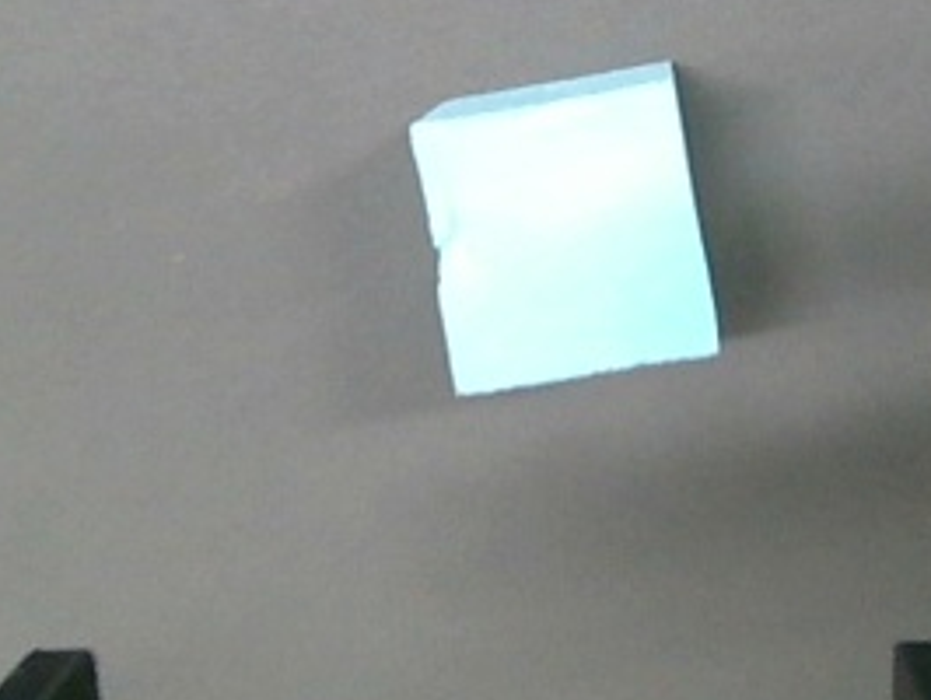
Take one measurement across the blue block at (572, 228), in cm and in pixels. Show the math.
Actual size ≈ 5.5 cm
Edge pixels: (438, 252), (693, 208)
Size in pixels = sqrt((693 - 438)^2 + (252 - 208)^2) = 259 px
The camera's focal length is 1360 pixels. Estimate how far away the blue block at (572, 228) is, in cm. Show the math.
Depth = focal length * actual size / size in pixels = 1360 * 5.5 / 259 = 28.9 cm
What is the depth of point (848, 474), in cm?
35.6
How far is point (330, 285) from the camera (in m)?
0.353
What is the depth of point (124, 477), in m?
0.365
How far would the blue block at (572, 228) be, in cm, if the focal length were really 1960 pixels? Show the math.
Depth = focal length * actual size / size in pixels = 1960 * 5.5 / 259 = 41.6 cm
